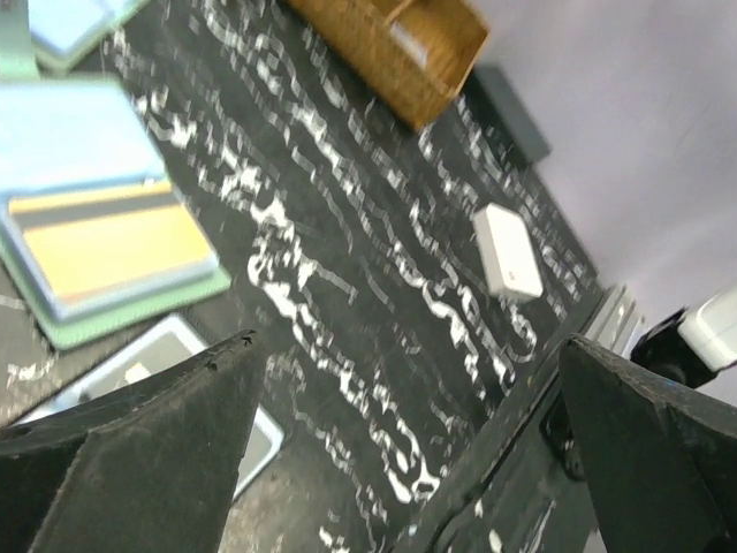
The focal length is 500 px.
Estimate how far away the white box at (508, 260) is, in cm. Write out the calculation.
Physical size ≈ 11.5 cm
Edges: (494, 204), (518, 300)
Size in the image = √((518 − 494)² + (300 − 204)²) = 99 px
Distance = focal length × physical size / size in the image = 500 × 11.5 / 99 = 58.1 cm
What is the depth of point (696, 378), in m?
0.466
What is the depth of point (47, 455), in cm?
6.3
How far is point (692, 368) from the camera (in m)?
0.466
